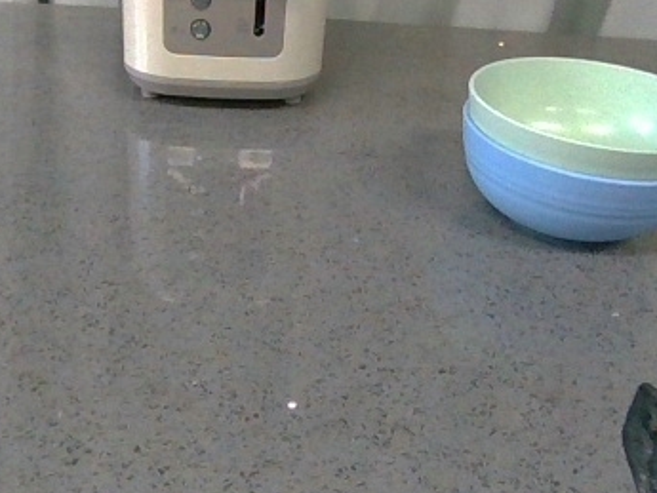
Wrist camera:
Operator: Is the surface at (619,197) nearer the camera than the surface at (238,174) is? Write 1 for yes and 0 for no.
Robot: 1
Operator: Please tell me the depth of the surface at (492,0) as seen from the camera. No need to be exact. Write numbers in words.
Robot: Thirty-one inches
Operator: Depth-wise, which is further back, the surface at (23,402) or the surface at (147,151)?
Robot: The surface at (147,151)
